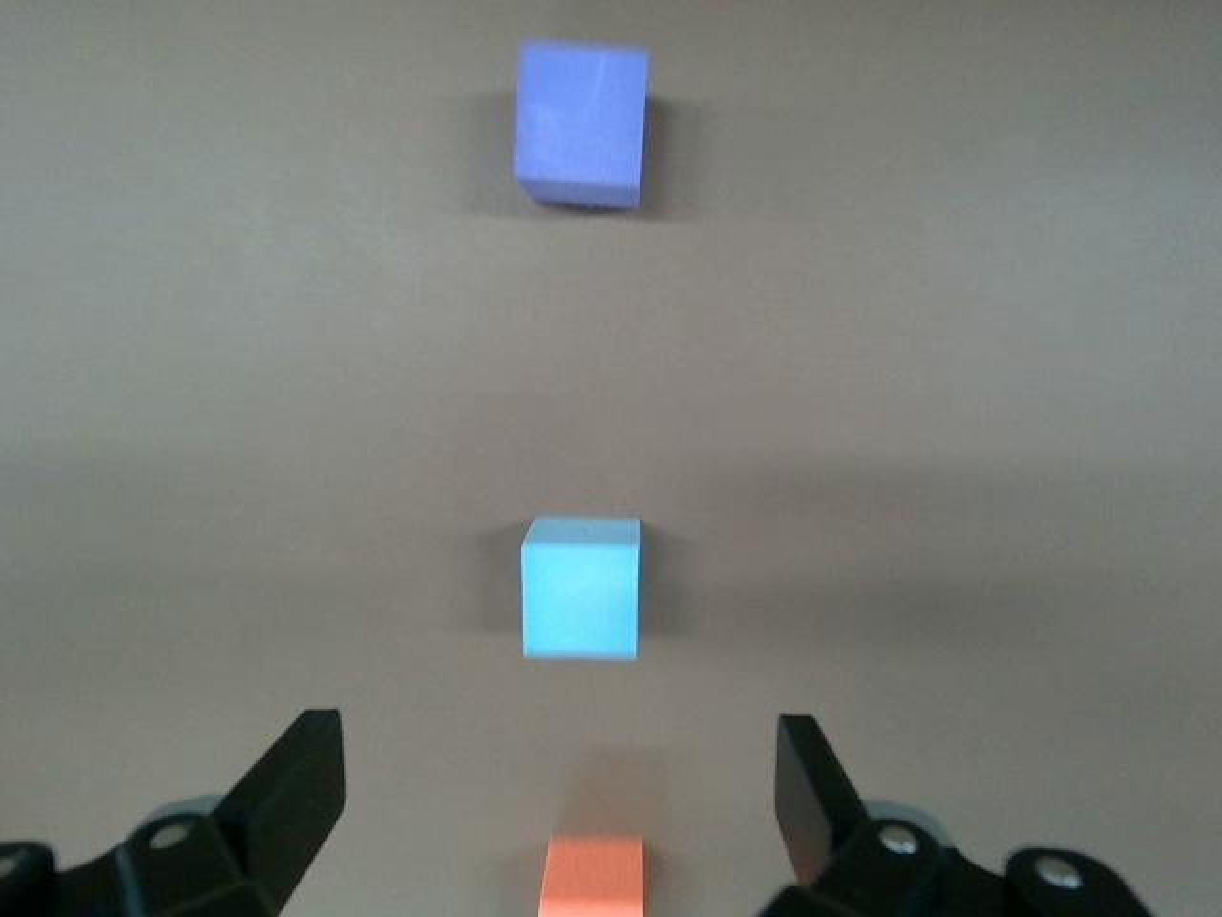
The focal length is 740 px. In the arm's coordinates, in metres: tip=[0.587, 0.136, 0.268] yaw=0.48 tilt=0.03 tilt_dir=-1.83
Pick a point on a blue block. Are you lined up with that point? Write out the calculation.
Blue block: at (579, 148)
Spot straight below the gripper: (603, 498)
Error right in the picture ≈ -0.007 m
Error up in the picture ≈ 0.179 m
Picture right, in the arm's axes = (cos(yaw), sin(yaw)) = (cos(0.48), sin(0.48)) = (0.887, 0.462)
Picture up, in the arm's axes = (-sin(yaw), cos(yaw)) = (-0.462, 0.887)
Move = error right * picture right + error up * picture up = -0.007 * (0.887, 0.462) + 0.179 * (-0.462, 0.887) = (-0.089, 0.156) m
Goal = tip + move = (0.587, 0.136) + (-0.089, 0.156) = (0.498, 0.292) m
Length of the move = sqrt((-0.089)^2 + 0.156^2) = 0.180 m
Lined up (within 0.02 m)? 0.180 >= 0.02, so no
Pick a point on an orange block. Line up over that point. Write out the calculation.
Orange block: at (592, 874)
Spot straight below the gripper: (603, 498)
Error right in the picture ≈ -0.010 m
Error up in the picture ≈ -0.228 m
Picture right, in the arm's axes = (cos(yaw), sin(yaw)) = (cos(0.48), sin(0.48)) = (0.887, 0.462)
Picture up, in the arm's axes = (-sin(yaw), cos(yaw)) = (-0.462, 0.887)
Move = error right * picture right + error up * picture up = -0.010 * (0.887, 0.462) + (-0.228) * (-0.462, 0.887) = (0.096, -0.207) m
Goal = tip + move = (0.587, 0.136) + (0.096, -0.207) = (0.683, -0.071) m
Length of the move = sqrt(0.096^2 + (-0.207)^2) = 0.228 m
Lined up already (within 0.02 m)? 0.228 >= 0.02, so no
